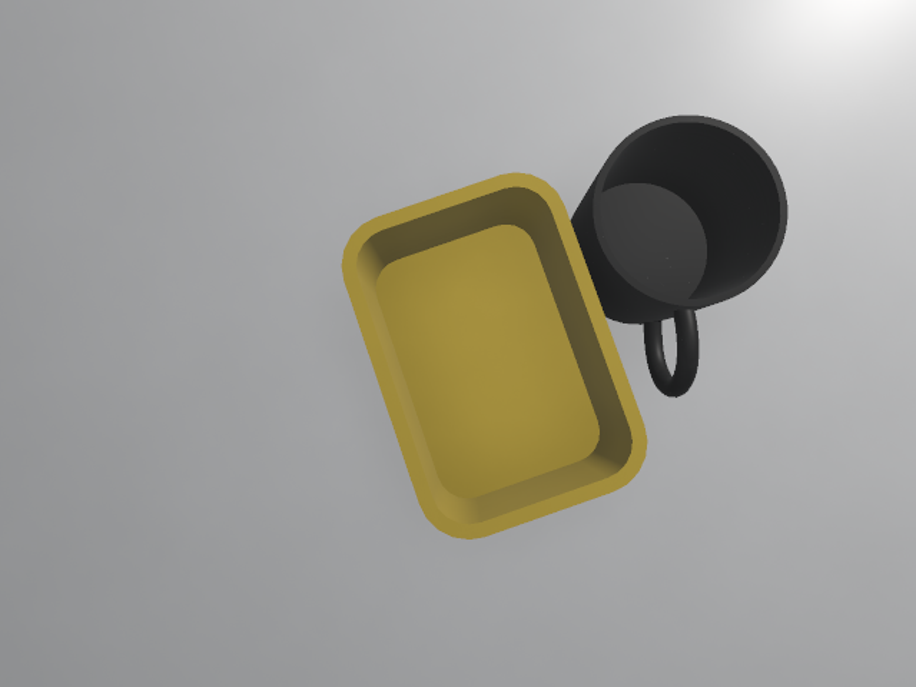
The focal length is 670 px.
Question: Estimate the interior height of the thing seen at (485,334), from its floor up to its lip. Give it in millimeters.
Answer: 73

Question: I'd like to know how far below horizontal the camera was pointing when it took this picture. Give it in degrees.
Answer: 86

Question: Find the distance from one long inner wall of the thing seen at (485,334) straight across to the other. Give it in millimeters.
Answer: 97

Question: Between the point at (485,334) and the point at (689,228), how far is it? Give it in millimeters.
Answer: 135

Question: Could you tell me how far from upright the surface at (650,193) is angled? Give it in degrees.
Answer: 89

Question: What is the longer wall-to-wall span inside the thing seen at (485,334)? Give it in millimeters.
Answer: 144

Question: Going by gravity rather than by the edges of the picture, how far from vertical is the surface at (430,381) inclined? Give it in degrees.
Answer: 90

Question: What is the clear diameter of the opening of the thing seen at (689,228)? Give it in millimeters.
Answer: 82

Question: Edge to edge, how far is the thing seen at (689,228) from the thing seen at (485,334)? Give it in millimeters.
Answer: 6

